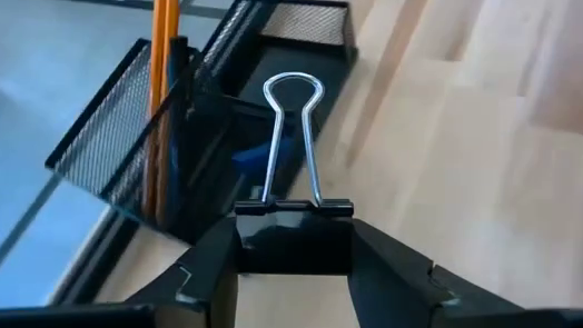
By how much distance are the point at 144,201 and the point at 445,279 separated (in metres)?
0.207

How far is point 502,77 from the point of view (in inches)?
10.77

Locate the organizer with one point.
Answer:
(189, 139)

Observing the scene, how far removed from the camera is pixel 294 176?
0.883 feet

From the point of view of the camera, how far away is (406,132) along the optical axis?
10.70 inches

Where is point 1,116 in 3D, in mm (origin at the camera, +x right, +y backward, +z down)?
(-1692, -1992, -281)

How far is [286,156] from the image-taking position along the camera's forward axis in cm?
25.4

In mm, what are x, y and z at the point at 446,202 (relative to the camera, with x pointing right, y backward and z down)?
(100, -239, 25)

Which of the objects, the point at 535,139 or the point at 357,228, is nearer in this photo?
the point at 357,228

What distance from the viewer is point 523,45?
0.283m

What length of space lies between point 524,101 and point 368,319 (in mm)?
238

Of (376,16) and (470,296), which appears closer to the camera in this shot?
(470,296)

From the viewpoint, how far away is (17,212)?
5.133ft

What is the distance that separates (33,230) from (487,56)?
1793 millimetres

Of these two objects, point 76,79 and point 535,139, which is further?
point 76,79

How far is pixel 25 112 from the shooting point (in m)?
1.950

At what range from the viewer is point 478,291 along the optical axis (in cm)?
6.6

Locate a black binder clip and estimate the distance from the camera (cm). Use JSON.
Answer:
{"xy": [293, 239], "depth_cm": 9.6}

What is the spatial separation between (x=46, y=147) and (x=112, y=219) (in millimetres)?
1842
